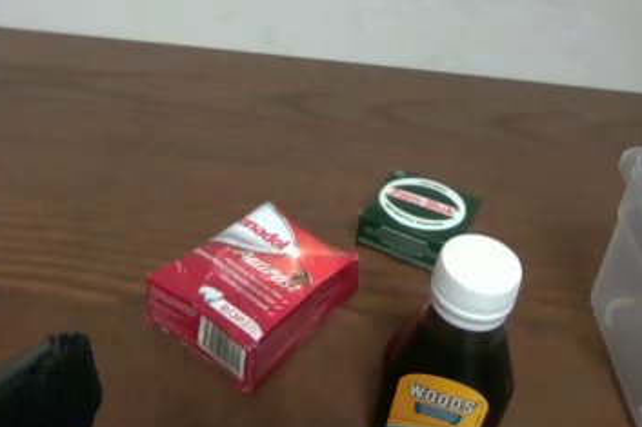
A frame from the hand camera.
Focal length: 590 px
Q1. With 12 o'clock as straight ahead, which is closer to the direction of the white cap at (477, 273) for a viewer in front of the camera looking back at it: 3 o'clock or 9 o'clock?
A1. 9 o'clock

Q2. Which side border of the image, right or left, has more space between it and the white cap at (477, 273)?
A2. left

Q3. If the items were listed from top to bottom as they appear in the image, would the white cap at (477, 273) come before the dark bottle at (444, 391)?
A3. yes

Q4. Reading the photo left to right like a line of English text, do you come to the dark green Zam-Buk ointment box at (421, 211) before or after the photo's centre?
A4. after

